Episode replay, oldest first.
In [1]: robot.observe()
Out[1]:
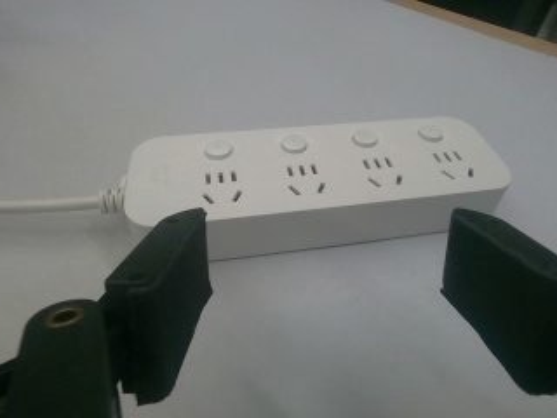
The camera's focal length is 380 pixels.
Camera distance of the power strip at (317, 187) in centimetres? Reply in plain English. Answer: Looking through the camera, the power strip at (317, 187) is about 18.5cm away.
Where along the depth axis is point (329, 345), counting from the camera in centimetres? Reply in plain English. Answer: The distance between the lens and point (329, 345) is 16.5cm.
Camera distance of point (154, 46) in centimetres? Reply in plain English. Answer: The distance from the camera to point (154, 46) is 35.1cm.
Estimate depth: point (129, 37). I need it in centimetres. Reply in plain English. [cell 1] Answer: Seen from the camera, point (129, 37) lies at a depth of 36.2cm.
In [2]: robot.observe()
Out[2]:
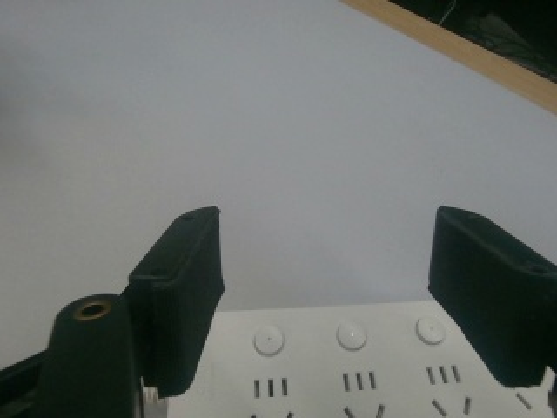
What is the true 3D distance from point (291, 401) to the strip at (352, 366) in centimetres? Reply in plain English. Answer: As the crow flies, point (291, 401) to the strip at (352, 366) is 3.3cm.
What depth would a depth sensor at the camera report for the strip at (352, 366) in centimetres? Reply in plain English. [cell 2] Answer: The strip at (352, 366) is at a depth of 17.8cm.
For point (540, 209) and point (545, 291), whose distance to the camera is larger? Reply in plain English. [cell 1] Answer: Between point (545, 291) and point (540, 209), the one that lies farther from the camera is point (540, 209).
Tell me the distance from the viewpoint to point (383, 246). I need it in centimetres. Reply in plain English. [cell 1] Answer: The picture puts point (383, 246) at a depth of 20.3cm.
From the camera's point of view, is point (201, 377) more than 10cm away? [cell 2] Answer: yes
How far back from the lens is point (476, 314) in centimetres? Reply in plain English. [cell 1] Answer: From where the picture was taken, point (476, 314) is about 8.7cm away.
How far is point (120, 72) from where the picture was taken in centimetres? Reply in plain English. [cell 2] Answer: From the lens, point (120, 72) is about 36.6cm away.
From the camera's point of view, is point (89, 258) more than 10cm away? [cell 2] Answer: yes
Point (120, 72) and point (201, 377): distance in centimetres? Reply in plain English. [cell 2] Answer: The 3D distance between point (120, 72) and point (201, 377) comes to 30.8cm.
